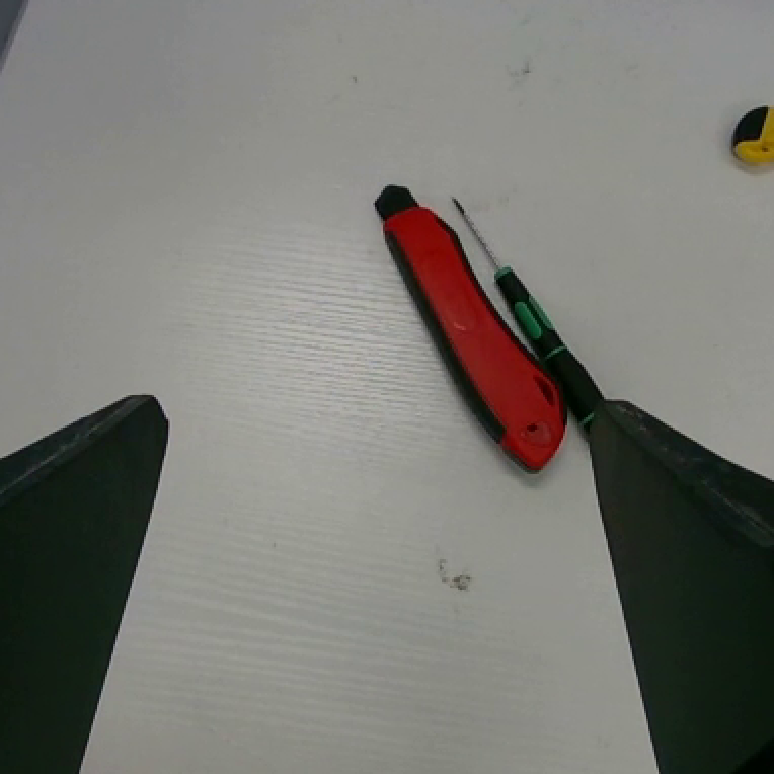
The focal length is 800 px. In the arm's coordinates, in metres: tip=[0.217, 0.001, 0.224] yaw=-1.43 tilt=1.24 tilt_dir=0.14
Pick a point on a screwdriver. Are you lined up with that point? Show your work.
Screwdriver: at (572, 373)
Spot straight below the gripper: (379, 533)
Gap right in the picture ≈ 0.085 m
Gap up in the picture ≈ 0.069 m
Picture right, in the arm's axes = (cos(yaw), sin(yaw)) = (cos(-1.43), sin(-1.43)) = (0.140, -0.990)
Picture up, in the arm's axes = (-sin(yaw), cos(yaw)) = (0.990, 0.140)
Move = gap right × picture right + gap up × picture up = 0.085 × (0.140, -0.990) + 0.069 × (0.990, 0.140) = (0.080, -0.074) m
New position = tip + move = (0.217, 0.001) + (0.080, -0.074) = (0.297, -0.073) m
Distance to move = √(0.080² + (-0.074)²) = 0.109 m
Lined up (within 0.02 m)? 0.109 ≥ 0.02, so no
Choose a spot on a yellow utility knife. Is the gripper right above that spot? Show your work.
Yellow utility knife: at (770, 134)
Spot straight below the gripper: (379, 533)
Gap right in the picture ≈ 0.199 m
Gap up in the picture ≈ 0.202 m
Picture right, in the arm's axes = (cos(yaw), sin(yaw)) = (cos(-1.43), sin(-1.43)) = (0.140, -0.990)
Picture up, in the arm's axes = (-sin(yaw), cos(yaw)) = (0.990, 0.140)
Move = gap right × picture right + gap up × picture up = 0.199 × (0.140, -0.990) + 0.202 × (0.990, 0.140) = (0.228, -0.169) m
New position = tip + move = (0.217, 0.001) + (0.228, -0.169) = (0.445, -0.168) m
Distance to move = √(0.228² + (-0.169)²) = 0.284 m
Lined up (within 0.02 m)? 0.284 ≥ 0.02, so no
